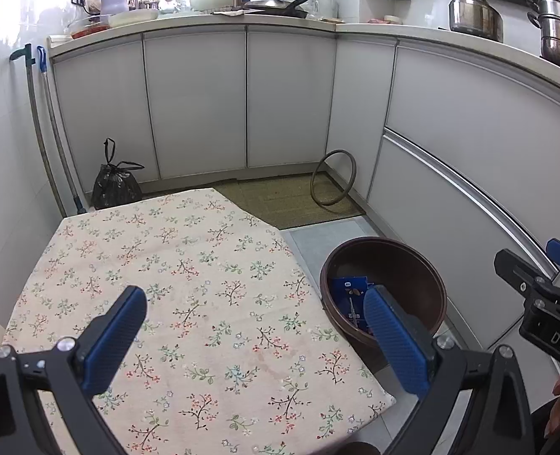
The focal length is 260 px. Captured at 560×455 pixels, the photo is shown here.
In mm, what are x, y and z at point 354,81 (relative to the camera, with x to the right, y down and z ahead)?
(312, -577, 888)

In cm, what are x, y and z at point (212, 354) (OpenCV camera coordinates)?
(-9.7, 19.1, 34.5)

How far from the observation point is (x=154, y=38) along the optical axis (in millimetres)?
675

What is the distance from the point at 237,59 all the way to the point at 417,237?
91.5 cm

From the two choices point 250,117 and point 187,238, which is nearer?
point 187,238

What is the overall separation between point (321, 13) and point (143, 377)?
1.766 m

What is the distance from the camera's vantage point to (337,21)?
1025 millimetres

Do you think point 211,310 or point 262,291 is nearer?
point 211,310

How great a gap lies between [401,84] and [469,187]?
38.9 cm

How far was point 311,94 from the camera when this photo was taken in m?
1.036

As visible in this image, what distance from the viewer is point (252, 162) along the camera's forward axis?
45.78 inches

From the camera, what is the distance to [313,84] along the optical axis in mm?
1008

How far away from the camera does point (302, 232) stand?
0.982 m

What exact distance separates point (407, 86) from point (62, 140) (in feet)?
4.220

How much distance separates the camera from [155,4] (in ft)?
3.030

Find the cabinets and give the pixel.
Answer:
[476, 153]

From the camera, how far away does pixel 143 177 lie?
3.330 ft
